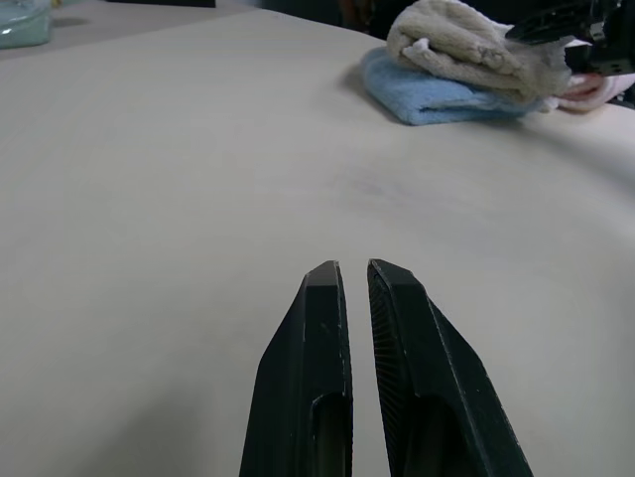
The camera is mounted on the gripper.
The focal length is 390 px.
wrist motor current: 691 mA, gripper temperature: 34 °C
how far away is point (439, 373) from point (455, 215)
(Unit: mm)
Somewhere around 202mm.
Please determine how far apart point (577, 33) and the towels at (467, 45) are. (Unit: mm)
Close to 85mm.
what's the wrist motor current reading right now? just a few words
691 mA
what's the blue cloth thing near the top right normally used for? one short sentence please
it's normally used for drying or wiping things.
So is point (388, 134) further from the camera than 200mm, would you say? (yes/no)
yes
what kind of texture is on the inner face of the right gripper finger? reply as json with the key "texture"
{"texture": "ridged"}
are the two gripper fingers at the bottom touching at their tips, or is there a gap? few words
slightly apart, with a gap
